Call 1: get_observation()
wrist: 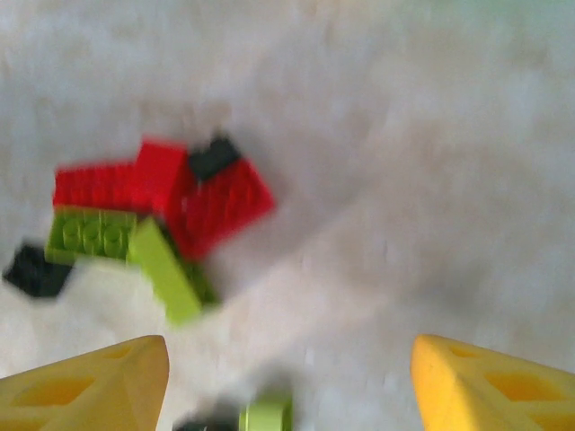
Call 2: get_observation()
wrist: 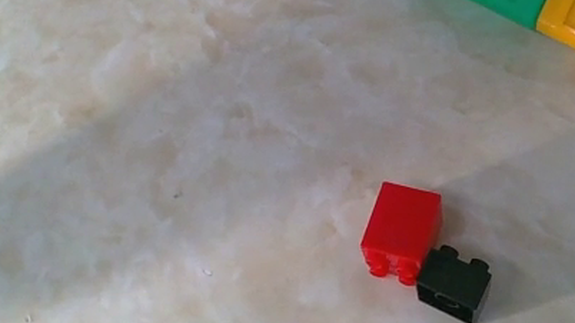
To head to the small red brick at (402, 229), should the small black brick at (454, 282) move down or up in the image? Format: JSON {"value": "up"}
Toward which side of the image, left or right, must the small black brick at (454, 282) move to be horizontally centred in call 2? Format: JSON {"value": "left"}
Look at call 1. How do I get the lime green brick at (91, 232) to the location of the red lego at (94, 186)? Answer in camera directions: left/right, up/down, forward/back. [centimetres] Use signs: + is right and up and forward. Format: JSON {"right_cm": 0.1, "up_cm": 3.1, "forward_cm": 0.3}
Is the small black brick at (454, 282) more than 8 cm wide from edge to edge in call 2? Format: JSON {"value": false}
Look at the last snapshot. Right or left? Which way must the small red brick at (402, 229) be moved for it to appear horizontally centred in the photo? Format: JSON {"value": "left"}
